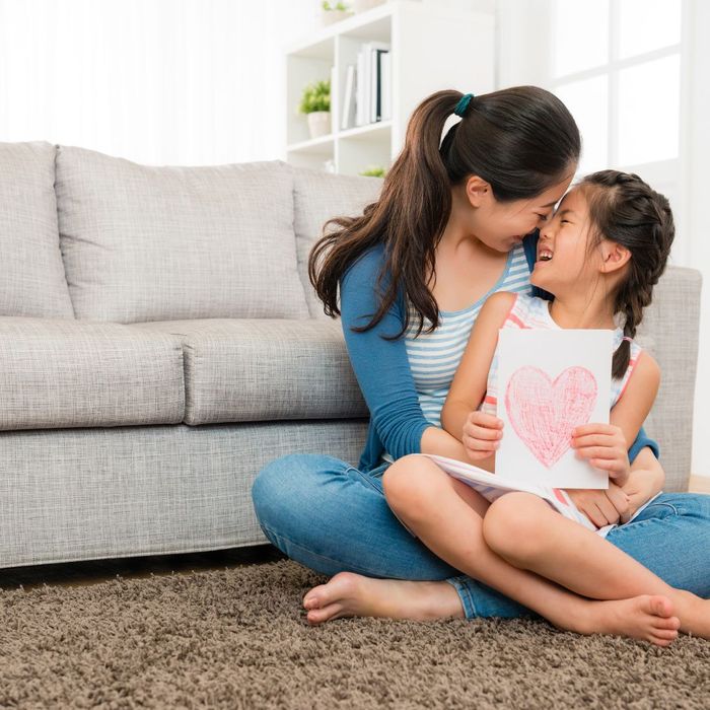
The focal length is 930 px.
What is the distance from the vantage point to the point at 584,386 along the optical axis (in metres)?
1.23

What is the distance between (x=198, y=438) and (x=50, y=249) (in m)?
0.72

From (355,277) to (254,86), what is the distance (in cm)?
319

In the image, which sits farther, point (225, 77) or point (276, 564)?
point (225, 77)

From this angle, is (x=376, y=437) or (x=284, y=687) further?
(x=376, y=437)

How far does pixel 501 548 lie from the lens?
1121 mm

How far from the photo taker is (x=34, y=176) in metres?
2.10

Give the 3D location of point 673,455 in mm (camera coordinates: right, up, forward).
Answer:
(693, -219, 2020)

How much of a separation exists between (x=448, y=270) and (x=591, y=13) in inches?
85.9

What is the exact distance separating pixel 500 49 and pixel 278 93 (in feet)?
4.08

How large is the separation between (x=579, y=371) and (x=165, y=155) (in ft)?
10.7

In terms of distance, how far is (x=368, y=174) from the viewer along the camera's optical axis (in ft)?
12.1

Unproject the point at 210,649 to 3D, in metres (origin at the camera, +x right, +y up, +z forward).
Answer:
(-0.17, -0.35, 1.09)

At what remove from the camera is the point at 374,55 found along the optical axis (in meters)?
3.50

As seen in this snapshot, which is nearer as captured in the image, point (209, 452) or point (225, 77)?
point (209, 452)

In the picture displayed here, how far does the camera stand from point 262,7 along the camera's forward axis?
4340mm

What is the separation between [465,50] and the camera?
3.41 meters

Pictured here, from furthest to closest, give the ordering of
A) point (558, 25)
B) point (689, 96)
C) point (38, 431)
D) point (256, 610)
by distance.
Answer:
point (558, 25) → point (689, 96) → point (38, 431) → point (256, 610)

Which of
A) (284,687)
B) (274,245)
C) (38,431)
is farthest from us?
(274,245)

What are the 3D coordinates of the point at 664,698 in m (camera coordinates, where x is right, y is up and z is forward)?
(0.32, -0.35, 0.95)

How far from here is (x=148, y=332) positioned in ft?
5.29

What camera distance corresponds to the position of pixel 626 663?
104 cm
